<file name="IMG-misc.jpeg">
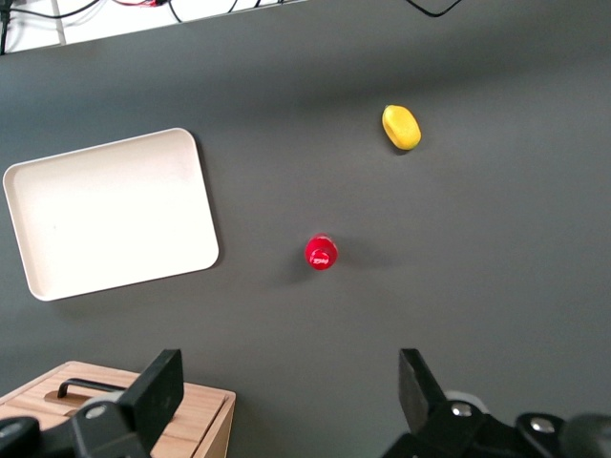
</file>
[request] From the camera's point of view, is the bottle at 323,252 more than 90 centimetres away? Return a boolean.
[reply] false
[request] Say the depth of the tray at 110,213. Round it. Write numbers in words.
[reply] sixty-nine centimetres
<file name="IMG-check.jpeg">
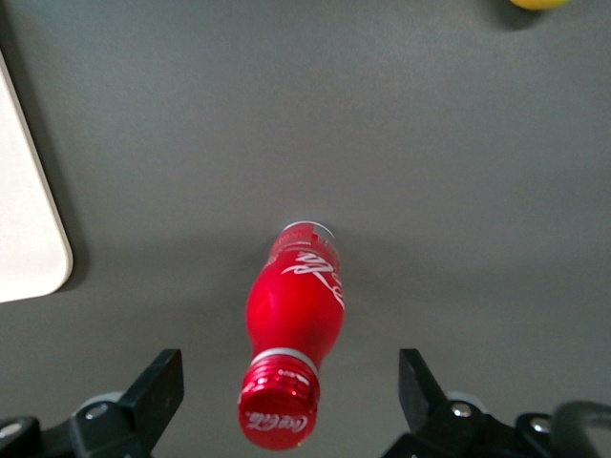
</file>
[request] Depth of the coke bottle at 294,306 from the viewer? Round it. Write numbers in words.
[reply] fifteen centimetres
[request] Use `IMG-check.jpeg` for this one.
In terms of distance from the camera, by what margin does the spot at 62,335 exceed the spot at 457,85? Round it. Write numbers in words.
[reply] five centimetres
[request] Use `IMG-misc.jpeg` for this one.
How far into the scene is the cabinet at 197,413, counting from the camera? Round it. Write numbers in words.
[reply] sixty-one centimetres
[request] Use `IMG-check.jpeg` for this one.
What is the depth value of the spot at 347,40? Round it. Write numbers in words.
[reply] twenty-six centimetres
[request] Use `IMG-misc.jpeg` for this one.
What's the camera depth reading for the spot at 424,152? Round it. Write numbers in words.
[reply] sixty-eight centimetres
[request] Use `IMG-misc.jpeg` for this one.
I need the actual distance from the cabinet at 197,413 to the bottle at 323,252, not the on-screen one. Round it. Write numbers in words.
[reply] thirty-six centimetres
